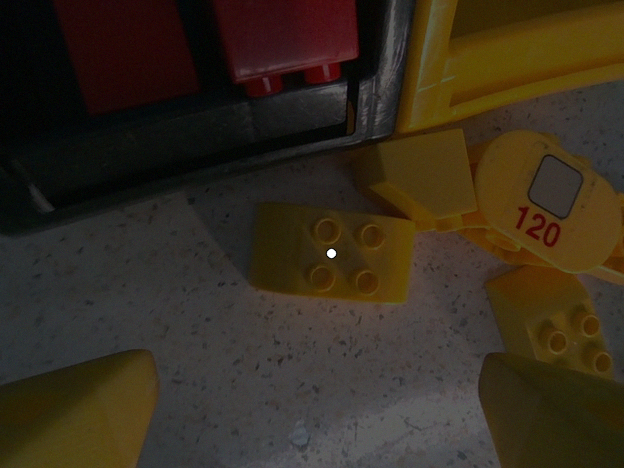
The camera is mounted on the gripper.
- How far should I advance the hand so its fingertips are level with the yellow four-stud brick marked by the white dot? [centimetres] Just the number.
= 4.7
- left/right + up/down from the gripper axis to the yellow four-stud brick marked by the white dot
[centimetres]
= right 0.5, up 0.6
